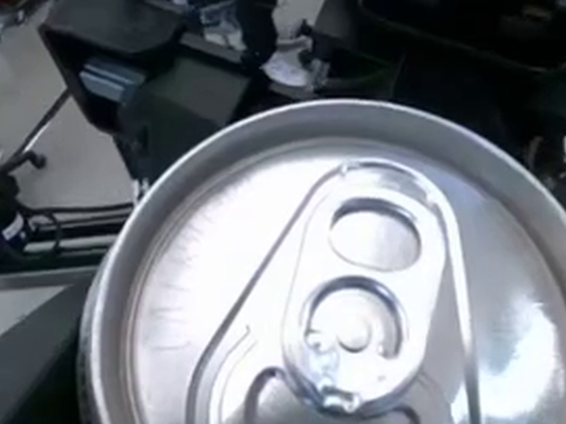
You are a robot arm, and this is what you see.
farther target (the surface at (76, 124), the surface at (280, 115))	the surface at (76, 124)
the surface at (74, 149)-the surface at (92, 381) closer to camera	the surface at (92, 381)
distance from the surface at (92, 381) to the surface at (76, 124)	3.3 metres
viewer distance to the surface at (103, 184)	2.6 metres
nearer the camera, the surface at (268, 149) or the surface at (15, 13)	the surface at (268, 149)
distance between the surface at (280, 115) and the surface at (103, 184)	2.7 metres
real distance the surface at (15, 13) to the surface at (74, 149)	2.0 metres
